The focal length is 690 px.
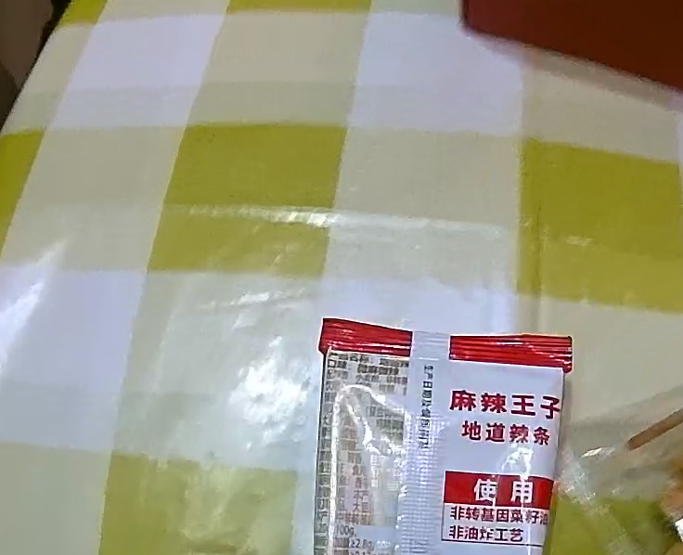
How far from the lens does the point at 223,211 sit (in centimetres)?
21.3

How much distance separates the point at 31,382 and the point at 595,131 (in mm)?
195

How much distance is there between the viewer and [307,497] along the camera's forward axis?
6.86 inches

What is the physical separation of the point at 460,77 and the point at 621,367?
11.2 cm

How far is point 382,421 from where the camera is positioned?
6.05 inches

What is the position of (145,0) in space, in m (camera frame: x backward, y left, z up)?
(-0.262, 0.082, 0.117)

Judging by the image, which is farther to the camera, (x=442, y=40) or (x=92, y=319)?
(x=442, y=40)

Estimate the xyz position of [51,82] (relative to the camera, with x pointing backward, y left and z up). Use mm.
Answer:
(-247, 113, 80)

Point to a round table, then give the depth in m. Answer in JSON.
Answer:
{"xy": [264, 170], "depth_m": 0.218}

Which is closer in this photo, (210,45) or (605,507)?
(605,507)

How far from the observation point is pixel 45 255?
21.2 cm

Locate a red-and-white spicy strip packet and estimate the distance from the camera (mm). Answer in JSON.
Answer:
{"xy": [441, 504], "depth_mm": 144}

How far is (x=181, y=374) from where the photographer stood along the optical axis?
19.1cm

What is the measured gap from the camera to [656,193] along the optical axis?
205 millimetres

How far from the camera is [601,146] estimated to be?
214mm

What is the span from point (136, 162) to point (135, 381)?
0.076 m

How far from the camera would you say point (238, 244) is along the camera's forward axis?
8.15 inches

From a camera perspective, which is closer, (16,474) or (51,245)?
(16,474)

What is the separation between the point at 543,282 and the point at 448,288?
28 millimetres
